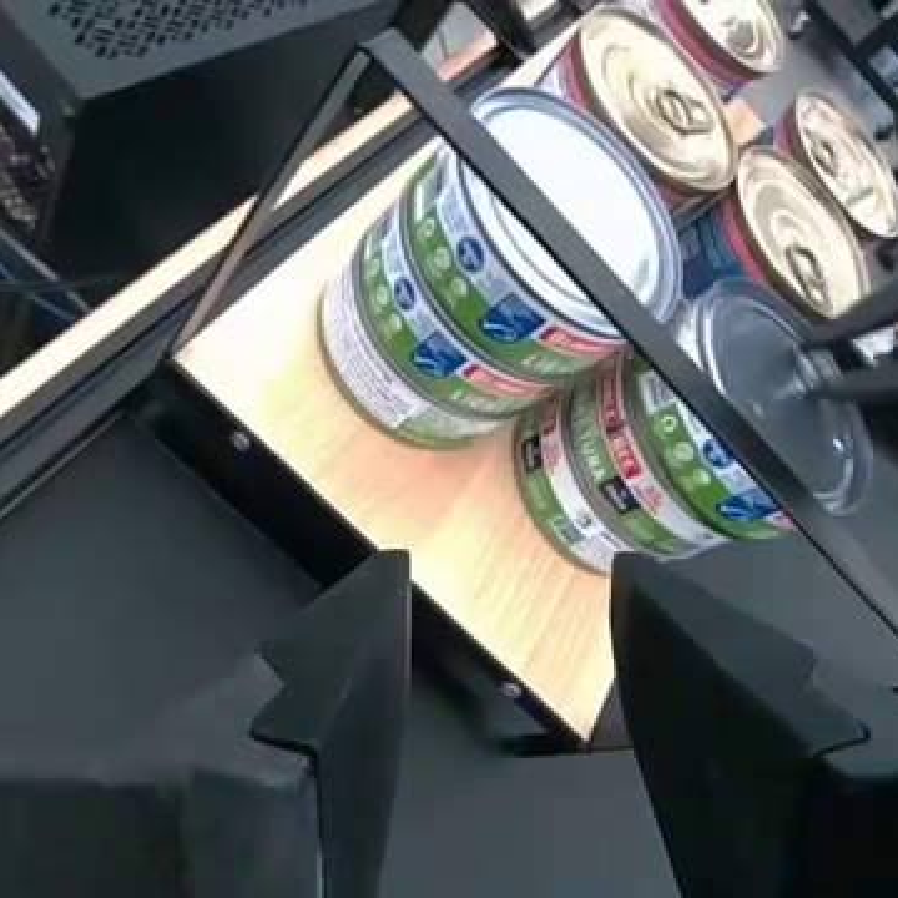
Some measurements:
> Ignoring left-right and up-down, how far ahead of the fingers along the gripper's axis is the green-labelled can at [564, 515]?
Roughly 168 mm.
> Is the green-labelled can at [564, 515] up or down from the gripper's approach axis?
Shift down.
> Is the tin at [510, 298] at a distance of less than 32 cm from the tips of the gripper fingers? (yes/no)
Yes
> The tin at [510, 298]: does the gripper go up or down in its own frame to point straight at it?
Go up.
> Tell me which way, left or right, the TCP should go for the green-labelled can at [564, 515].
From what I can see, right.
